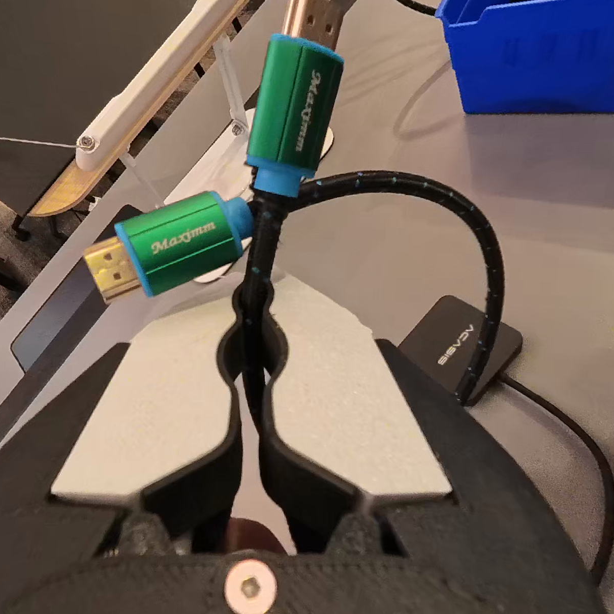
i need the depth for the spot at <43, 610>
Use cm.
4.4 cm

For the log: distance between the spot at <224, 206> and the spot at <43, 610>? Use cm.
8.4 cm

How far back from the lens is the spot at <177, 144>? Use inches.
22.3 in

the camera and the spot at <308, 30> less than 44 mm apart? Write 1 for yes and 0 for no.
0

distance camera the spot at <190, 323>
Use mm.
97 mm

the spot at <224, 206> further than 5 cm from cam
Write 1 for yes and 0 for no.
1

